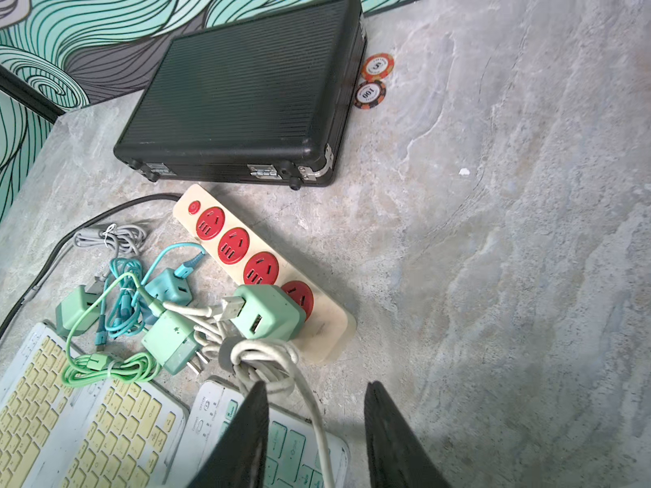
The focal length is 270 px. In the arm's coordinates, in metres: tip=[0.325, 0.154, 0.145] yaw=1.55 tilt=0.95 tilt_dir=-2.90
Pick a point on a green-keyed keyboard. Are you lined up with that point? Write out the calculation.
Green-keyed keyboard: pixel (286, 443)
Spot straight below the gripper: (374, 388)
Error right in the image ≈ -0.072 m
Error up in the image ≈ -0.040 m
Image right, in the arm's axes = (cos(yaw), sin(yaw)) = (cos(1.55), sin(1.55)) = (0.021, 1.000)
Image up, in the arm's axes = (-sin(yaw), cos(yaw)) = (-1.000, 0.021)
Move = error right × image right + error up × image up = -0.072 × (0.021, 1.000) + (-0.040) × (-1.000, 0.021) = (0.038, -0.073) m
Target = tip + move = (0.325, 0.154) + (0.038, -0.073) = (0.363, 0.081) m
Distance to move = √(0.038² + (-0.073)²) = 0.082 m
Lined up (within 0.02 m)? 0.082 ≥ 0.02, so no
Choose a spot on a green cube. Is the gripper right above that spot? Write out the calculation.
Green cube: pixel (266, 313)
Spot straight below the gripper: (374, 388)
Error right in the image ≈ -0.056 m
Error up in the image ≈ 0.042 m
Image right, in the arm's axes = (cos(yaw), sin(yaw)) = (cos(1.55), sin(1.55)) = (0.021, 1.000)
Image up, in the arm's axes = (-sin(yaw), cos(yaw)) = (-1.000, 0.021)
Move = error right × image right + error up × image up = -0.056 × (0.021, 1.000) + 0.042 × (-1.000, 0.021) = (-0.043, -0.055) m
Target = tip + move = (0.325, 0.154) + (-0.043, -0.055) = (0.282, 0.099) m
Distance to move = √((-0.043)² + (-0.055)²) = 0.070 m
Lined up (within 0.02 m)? 0.070 ≥ 0.02, so no
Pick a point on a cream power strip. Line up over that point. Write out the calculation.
Cream power strip: pixel (253, 262)
Spot straight below the gripper: (374, 388)
Error right in the image ≈ -0.101 m
Error up in the image ≈ 0.098 m
Image right, in the arm's axes = (cos(yaw), sin(yaw)) = (cos(1.55), sin(1.55)) = (0.021, 1.000)
Image up, in the arm's axes = (-sin(yaw), cos(yaw)) = (-1.000, 0.021)
Move = error right × image right + error up × image up = -0.101 × (0.021, 1.000) + 0.098 × (-1.000, 0.021) = (-0.100, -0.099) m
Target = tip + move = (0.325, 0.154) + (-0.100, -0.099) = (0.225, 0.055) m
Distance to move = √((-0.100)² + (-0.099)²) = 0.141 m
Lined up to begin with (within 0.02 m)? 0.141 ≥ 0.02, so no
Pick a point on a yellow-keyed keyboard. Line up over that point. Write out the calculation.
Yellow-keyed keyboard: pixel (54, 415)
Spot straight below the gripper: (374, 388)
Error right in the image ≈ -0.362 m
Error up in the image ≈ -0.034 m
Image right, in the arm's axes = (cos(yaw), sin(yaw)) = (cos(1.55), sin(1.55)) = (0.021, 1.000)
Image up, in the arm's axes = (-sin(yaw), cos(yaw)) = (-1.000, 0.021)
Move = error right × image right + error up × image up = -0.362 × (0.021, 1.000) + (-0.034) × (-1.000, 0.021) = (0.026, -0.363) m
Target = tip + move = (0.325, 0.154) + (0.026, -0.363) = (0.351, -0.209) m
Distance to move = √(0.026² + (-0.363)²) = 0.364 m
Lined up to begin with (within 0.02 m)? 0.364 ≥ 0.02, so no
